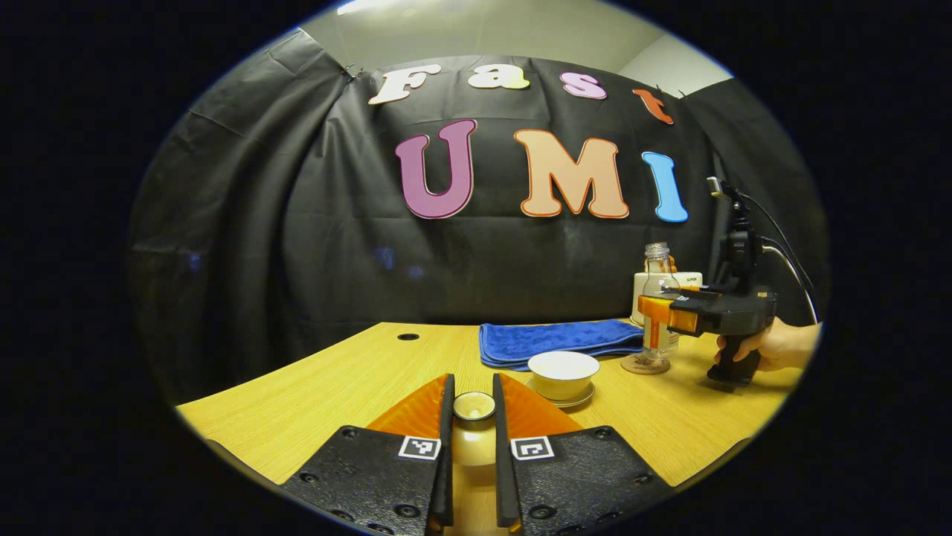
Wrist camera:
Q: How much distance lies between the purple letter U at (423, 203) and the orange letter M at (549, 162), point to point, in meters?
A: 0.380 metres.
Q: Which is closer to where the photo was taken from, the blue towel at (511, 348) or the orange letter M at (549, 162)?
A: The blue towel.
